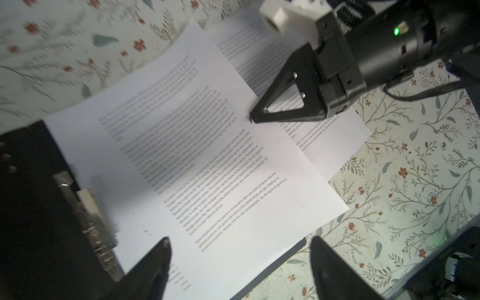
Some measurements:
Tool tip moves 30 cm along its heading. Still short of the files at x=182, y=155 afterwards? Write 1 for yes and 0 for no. 0
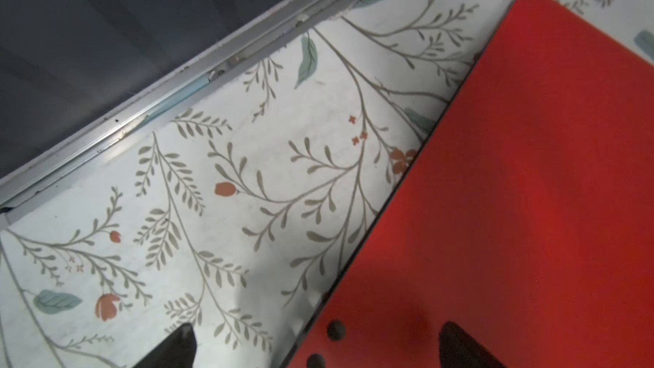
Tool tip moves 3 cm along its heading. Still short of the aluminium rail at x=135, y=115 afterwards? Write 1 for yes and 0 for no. 1
